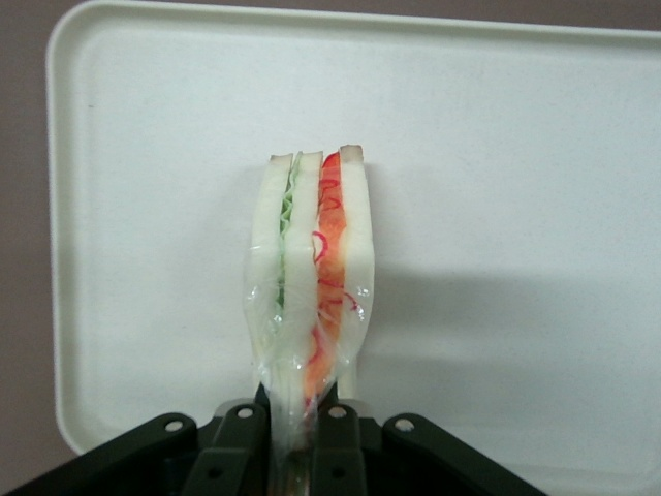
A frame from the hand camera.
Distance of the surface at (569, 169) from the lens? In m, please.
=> 0.220
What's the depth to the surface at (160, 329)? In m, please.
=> 0.241
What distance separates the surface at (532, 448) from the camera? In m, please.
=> 0.242
